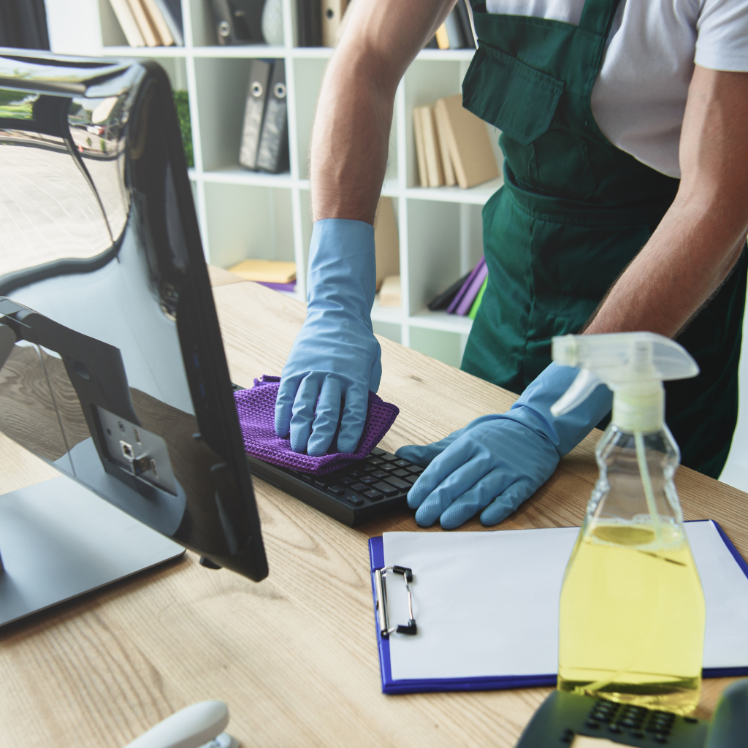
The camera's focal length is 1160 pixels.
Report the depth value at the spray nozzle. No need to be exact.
approx. 803 mm

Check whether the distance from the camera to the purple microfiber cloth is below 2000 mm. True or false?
true

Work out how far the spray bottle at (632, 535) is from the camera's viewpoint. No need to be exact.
approx. 834 mm

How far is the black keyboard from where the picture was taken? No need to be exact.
approx. 1159 mm

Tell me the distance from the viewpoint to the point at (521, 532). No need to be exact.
approx. 1113 mm

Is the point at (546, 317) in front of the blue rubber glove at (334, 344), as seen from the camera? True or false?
false

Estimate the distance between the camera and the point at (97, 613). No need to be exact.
approx. 1023 mm

